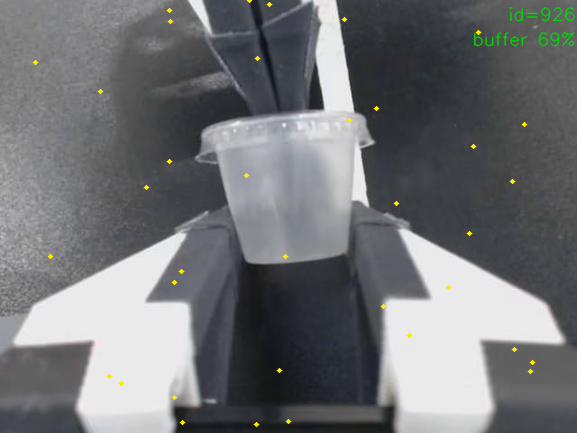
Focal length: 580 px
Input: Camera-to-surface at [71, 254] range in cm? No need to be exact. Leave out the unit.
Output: 18
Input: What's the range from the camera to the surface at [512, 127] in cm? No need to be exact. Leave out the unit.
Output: 17
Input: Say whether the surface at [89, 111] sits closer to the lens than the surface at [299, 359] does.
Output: no
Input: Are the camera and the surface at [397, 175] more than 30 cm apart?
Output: no
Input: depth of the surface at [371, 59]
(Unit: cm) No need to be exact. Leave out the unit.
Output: 18
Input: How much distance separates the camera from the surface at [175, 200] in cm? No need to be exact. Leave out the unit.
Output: 18
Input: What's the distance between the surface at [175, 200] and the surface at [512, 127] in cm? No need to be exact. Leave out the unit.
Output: 10
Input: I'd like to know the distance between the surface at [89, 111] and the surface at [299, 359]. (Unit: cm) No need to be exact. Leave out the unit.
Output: 11
